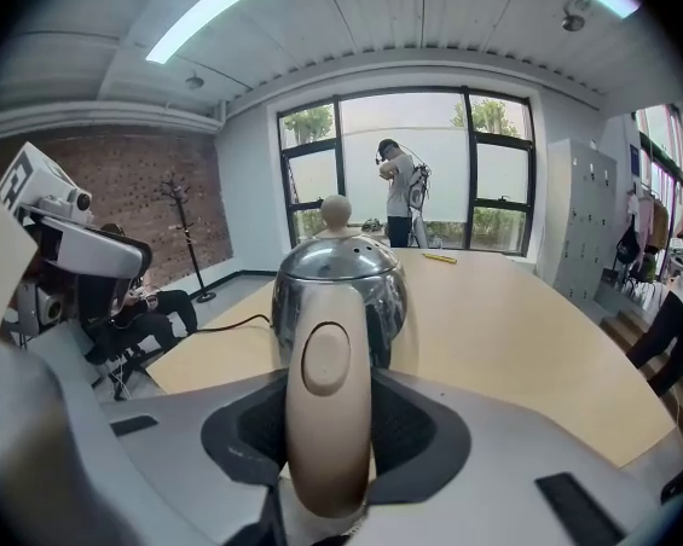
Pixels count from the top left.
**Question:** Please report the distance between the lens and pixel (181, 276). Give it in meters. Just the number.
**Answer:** 2.062

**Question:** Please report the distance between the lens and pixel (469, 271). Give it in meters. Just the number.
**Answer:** 0.613

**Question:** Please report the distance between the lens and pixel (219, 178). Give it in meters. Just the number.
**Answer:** 2.527

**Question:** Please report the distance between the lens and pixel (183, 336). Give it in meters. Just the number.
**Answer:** 1.432

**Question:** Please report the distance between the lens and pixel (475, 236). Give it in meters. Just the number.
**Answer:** 2.126

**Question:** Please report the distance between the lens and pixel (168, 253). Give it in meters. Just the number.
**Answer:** 1.853

